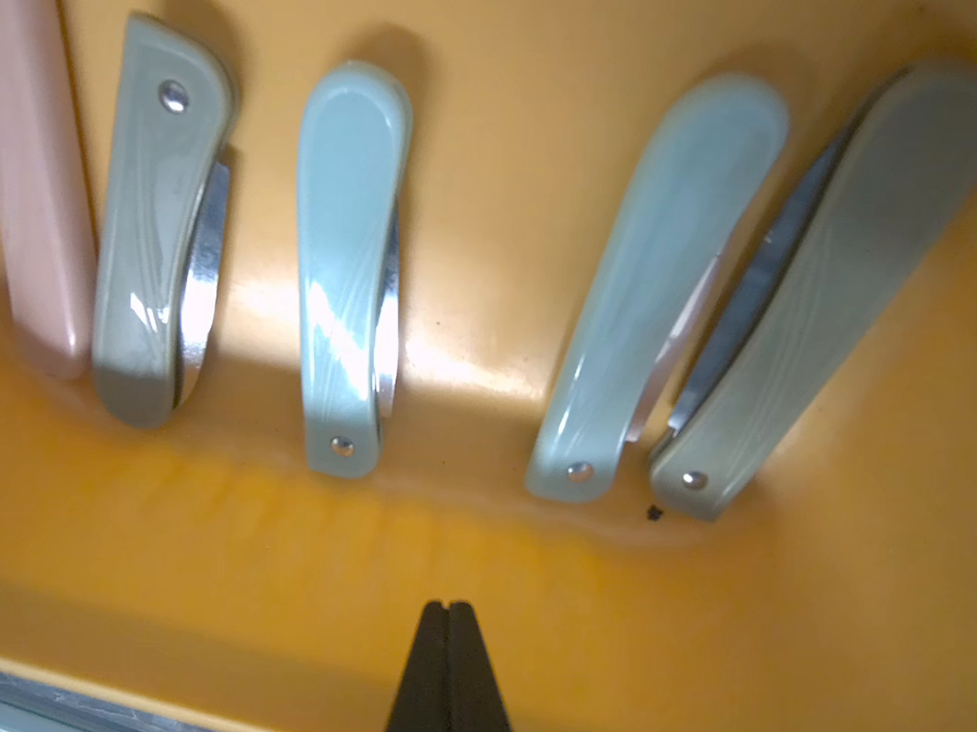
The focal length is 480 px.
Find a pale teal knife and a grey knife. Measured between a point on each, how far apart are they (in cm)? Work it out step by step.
Pale teal knife: at (347, 268), depth ≈ 10.6 cm
Grey knife: at (826, 290), depth ≈ 9.7 cm
Difference across the image ≈ 9.9 cm
Depth difference = 10.6 − 9.7 = 0.9 cm
Straight-line distance = √(difference across the image² + depth difference²) = √(9.9² + 0.9²) = 9.9 cm
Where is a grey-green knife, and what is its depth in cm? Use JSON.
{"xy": [152, 240], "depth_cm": 11.3}
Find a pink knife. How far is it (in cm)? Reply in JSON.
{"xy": [21, 165], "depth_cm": 11.0}
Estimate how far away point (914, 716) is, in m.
0.09
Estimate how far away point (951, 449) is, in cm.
9.1
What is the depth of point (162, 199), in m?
0.11
